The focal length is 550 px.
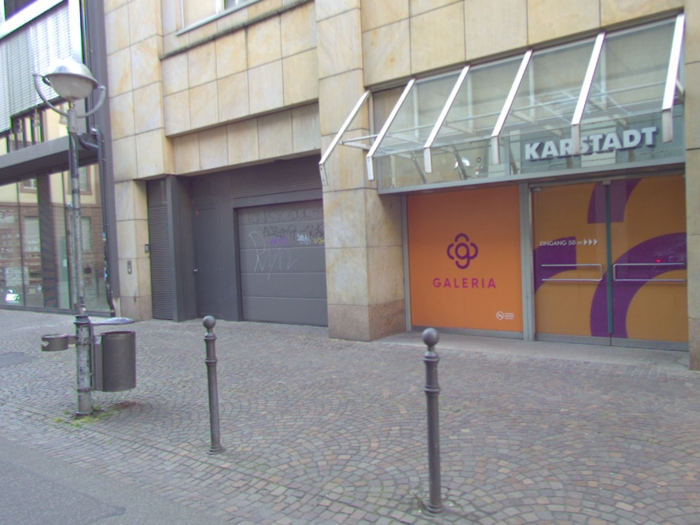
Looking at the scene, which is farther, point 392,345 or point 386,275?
point 386,275

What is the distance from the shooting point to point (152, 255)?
12.6 m

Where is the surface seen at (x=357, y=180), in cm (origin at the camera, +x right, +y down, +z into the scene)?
(13, -123, 852)

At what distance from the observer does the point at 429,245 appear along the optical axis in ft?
29.5

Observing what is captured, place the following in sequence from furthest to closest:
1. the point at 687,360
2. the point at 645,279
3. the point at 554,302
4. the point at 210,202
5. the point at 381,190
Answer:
1. the point at 210,202
2. the point at 381,190
3. the point at 554,302
4. the point at 645,279
5. the point at 687,360

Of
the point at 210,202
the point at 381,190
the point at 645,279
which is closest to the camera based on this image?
the point at 645,279

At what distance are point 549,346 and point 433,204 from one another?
284cm

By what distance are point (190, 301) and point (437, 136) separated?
753 centimetres

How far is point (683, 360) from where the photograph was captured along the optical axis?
6.54 meters

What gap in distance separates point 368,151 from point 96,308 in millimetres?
8976

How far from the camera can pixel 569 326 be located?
25.1 ft

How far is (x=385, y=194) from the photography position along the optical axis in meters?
8.82

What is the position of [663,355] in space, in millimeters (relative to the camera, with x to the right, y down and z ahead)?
(3954, 1140, 6750)

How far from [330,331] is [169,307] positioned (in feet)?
15.8

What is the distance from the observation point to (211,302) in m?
11.9

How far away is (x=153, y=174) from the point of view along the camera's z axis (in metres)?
11.9

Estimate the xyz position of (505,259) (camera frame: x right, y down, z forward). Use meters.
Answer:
(2.34, -0.04, 8.18)

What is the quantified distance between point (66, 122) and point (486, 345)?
590 cm

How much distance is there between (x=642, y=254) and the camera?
7.01 meters

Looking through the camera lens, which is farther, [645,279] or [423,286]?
[423,286]

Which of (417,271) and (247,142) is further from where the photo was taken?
(247,142)

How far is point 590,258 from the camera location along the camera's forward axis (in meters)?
7.41

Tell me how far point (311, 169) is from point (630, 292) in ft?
18.3
